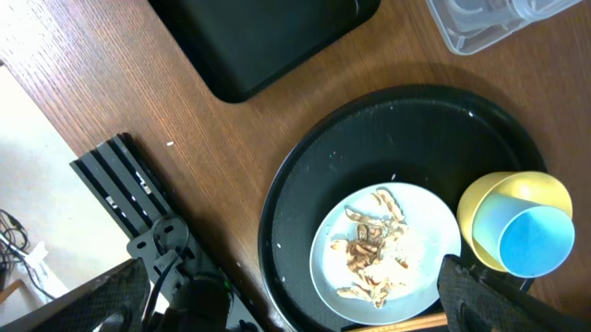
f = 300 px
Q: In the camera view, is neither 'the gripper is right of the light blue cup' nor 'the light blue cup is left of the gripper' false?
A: no
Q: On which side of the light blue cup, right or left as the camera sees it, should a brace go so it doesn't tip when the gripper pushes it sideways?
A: right
